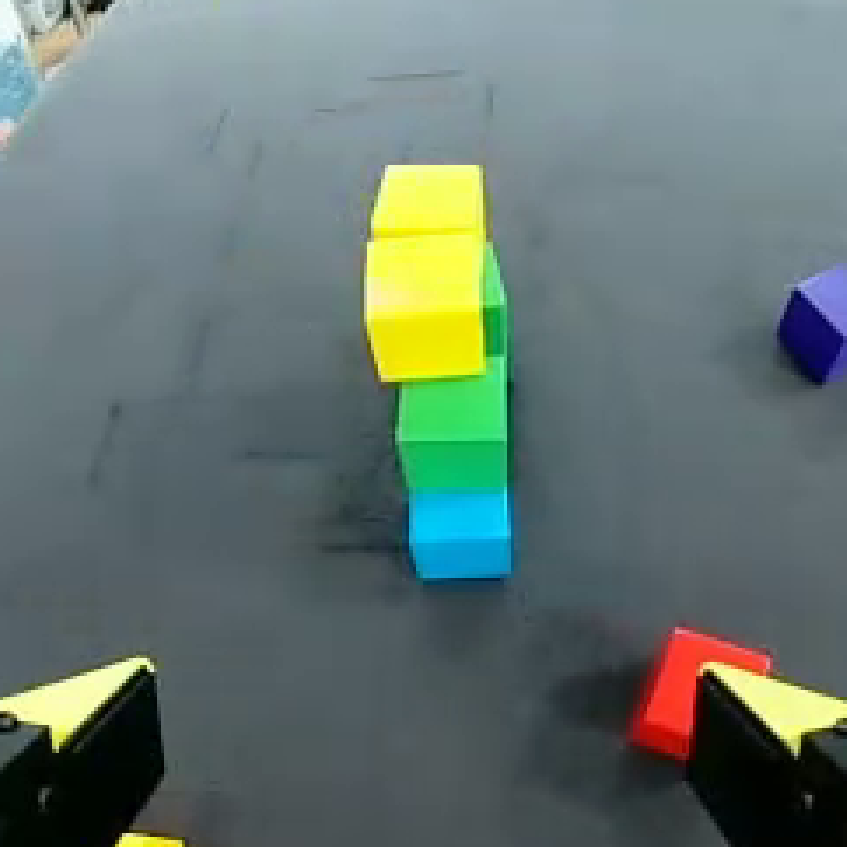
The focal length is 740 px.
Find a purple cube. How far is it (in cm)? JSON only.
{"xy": [834, 320], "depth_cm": 24.7}
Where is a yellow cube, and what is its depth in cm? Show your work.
Pixel: (425, 281)
Endpoints: (422, 236), (426, 375)
Apparent size = √((426 − 422)² + (375 − 236)²) = 139 px
Physical size ≈ 3.9 cm
Distance = focal length × physical size / apparent size = 740 × 3.9 / 139 = 20.8 cm
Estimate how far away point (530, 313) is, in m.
0.30
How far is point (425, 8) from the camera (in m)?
0.48
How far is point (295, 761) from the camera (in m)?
0.21
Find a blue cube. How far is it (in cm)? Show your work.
Pixel: (463, 530)
Endpoints: (411, 535), (509, 535)
Apparent size = 509 − 411 = 98 px
Physical size ≈ 2.9 cm
Distance = focal length × physical size / apparent size = 740 × 2.9 / 98 = 21.9 cm
